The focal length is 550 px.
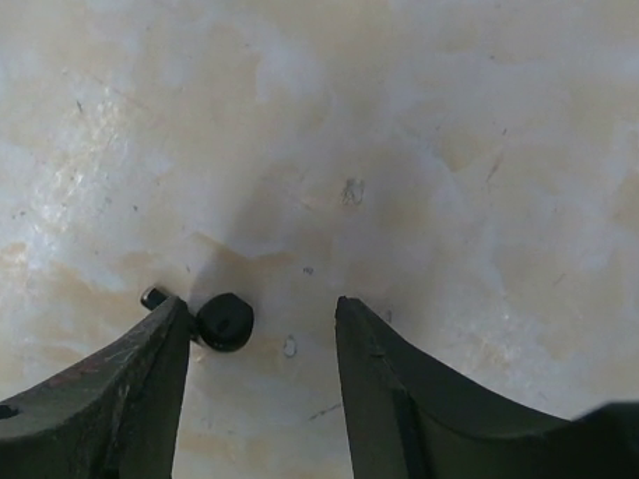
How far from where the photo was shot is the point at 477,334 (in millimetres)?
152

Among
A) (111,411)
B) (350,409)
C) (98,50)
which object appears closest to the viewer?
(111,411)

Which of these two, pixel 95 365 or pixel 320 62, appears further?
pixel 320 62

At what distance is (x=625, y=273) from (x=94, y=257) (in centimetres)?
14.6

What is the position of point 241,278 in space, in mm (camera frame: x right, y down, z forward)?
(-22, 11, 154)

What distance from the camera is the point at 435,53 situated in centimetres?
14.4

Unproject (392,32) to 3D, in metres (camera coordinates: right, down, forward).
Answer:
(0.019, -0.054, 0.144)

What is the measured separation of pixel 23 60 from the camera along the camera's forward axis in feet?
0.50

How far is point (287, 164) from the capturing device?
5.90 inches

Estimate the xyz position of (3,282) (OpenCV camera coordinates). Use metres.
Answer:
(-0.096, 0.013, 0.160)

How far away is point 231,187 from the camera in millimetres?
152

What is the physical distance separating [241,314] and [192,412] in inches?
1.40

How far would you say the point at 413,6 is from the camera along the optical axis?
0.468 ft

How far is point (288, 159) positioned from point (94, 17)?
0.07 metres

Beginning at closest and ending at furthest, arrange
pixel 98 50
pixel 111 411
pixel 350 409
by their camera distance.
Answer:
pixel 111 411
pixel 350 409
pixel 98 50

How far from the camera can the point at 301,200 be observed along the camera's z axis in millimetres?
151

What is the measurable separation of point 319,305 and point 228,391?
0.04 metres

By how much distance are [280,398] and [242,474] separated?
2.7 cm

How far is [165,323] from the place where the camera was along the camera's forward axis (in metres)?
0.12

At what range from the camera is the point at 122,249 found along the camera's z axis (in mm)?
156

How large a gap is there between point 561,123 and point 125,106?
0.384 ft

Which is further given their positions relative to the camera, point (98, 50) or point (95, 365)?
point (98, 50)

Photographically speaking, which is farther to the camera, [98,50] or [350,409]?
[98,50]
